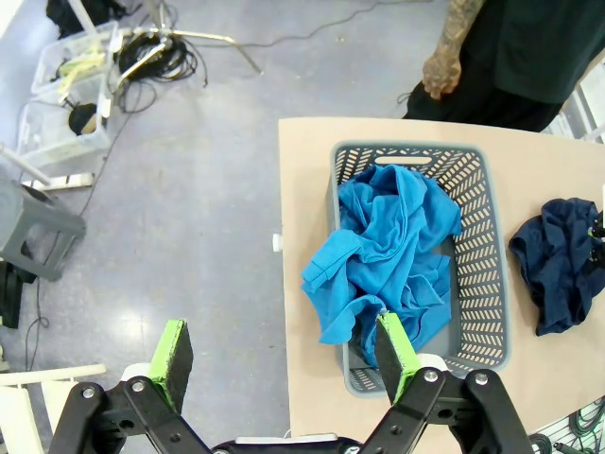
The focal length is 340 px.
range to the point at [472, 299] - 45.6 cm
deeper object, the point at [573, 332] vs the point at [43, 420] - The point at [43, 420]
closer to viewer the point at [457, 326] vs the point at [372, 250] - The point at [372, 250]
the point at [198, 292] z distance from camera - 130.9 cm
the point at [198, 292] → the point at [43, 420] length - 109.4 cm
the point at [130, 164] camera range - 143.1 cm
